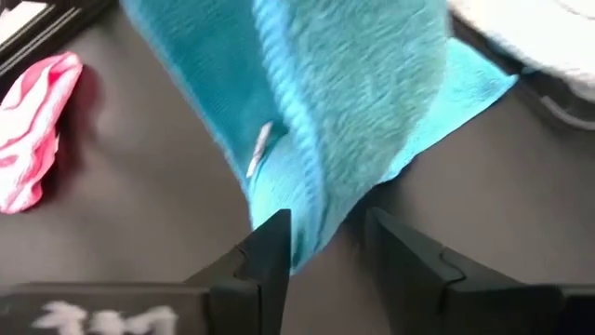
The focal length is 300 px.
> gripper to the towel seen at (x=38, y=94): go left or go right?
left
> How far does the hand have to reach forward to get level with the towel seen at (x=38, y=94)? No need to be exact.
11 inches
